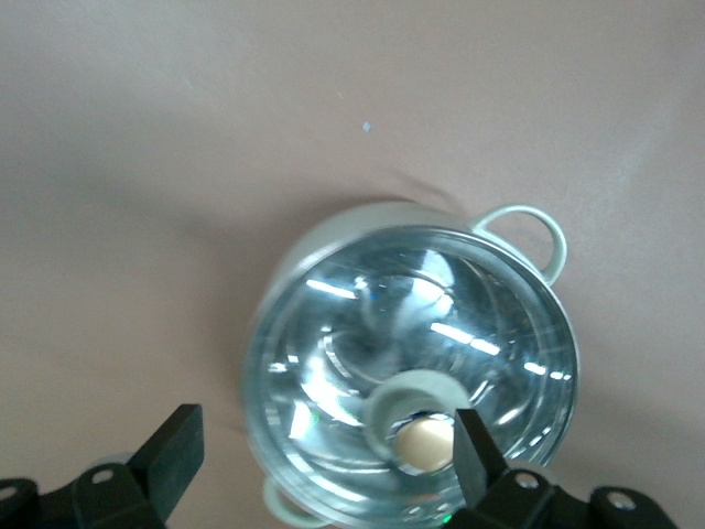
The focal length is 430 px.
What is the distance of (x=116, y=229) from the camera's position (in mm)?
401

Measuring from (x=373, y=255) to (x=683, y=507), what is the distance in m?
0.52

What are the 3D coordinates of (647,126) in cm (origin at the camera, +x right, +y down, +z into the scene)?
(27.2, -13.3, 39.4)

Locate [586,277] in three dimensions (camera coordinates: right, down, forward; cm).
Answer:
(23.2, 0.8, 42.8)

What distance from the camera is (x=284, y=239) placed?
408mm

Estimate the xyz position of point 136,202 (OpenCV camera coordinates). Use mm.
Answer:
(-205, -63, 396)

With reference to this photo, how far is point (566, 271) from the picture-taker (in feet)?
1.40

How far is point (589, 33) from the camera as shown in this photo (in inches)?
14.73

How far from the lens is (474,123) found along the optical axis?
389mm

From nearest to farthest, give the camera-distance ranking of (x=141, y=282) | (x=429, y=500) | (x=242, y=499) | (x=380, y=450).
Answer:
(x=380, y=450) → (x=429, y=500) → (x=141, y=282) → (x=242, y=499)

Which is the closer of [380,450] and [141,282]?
[380,450]

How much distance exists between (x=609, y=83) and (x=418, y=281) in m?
0.25

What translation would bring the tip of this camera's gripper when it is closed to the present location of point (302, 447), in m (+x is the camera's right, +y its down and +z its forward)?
(-0.030, 0.072, 0.154)

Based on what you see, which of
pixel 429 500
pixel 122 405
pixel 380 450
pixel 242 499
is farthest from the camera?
pixel 242 499

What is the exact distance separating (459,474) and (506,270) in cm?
17.4

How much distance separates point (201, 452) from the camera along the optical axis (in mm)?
152

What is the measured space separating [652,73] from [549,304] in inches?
10.33

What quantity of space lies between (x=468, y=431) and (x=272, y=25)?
365mm

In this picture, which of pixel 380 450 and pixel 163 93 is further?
pixel 163 93

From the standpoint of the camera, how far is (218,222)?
15.86 inches

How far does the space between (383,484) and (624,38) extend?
43.0 cm

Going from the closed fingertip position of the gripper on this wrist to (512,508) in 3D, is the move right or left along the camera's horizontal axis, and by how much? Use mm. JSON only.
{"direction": "right", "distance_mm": 45}

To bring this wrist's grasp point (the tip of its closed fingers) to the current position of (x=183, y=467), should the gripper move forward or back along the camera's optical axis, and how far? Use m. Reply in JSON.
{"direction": "back", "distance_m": 0.030}

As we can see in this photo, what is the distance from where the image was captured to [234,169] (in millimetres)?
392

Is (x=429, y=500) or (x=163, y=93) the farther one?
(x=163, y=93)

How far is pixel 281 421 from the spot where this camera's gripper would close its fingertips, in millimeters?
166

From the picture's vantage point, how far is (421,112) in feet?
1.26
